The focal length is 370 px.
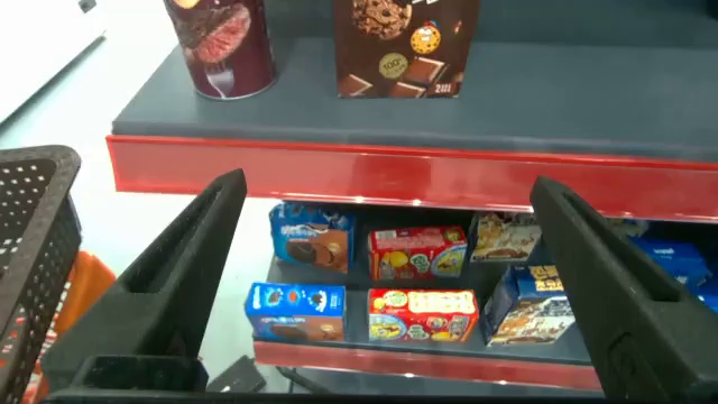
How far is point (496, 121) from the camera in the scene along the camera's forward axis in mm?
237

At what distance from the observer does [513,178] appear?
9.11 inches

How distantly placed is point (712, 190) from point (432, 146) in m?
0.172

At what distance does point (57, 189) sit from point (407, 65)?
0.289 metres

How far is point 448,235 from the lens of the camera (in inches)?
19.91

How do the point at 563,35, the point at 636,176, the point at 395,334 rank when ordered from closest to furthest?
the point at 636,176 < the point at 563,35 < the point at 395,334

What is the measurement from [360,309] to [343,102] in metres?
0.370

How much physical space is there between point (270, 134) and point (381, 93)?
8.2 cm

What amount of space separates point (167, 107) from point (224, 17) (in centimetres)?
8.2

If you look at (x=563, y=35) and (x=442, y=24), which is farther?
(x=563, y=35)

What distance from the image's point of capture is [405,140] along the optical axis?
0.766 ft

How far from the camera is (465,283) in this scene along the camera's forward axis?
569mm

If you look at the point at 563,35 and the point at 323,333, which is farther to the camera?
the point at 323,333

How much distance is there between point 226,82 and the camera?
9.99 inches

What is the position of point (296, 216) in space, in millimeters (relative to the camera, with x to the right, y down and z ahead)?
(-90, 14, 545)

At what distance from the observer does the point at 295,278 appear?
0.590 metres

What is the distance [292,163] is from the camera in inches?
9.60

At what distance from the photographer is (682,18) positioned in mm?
331

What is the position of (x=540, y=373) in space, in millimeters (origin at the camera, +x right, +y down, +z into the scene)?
(260, 237, 517)

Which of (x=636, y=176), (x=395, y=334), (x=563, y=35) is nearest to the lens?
(x=636, y=176)

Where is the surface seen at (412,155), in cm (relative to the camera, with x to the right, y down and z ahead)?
(3.4, -3.2, 23.0)

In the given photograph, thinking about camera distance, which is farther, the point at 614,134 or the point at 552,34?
the point at 552,34

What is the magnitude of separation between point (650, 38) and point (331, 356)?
19.98 inches
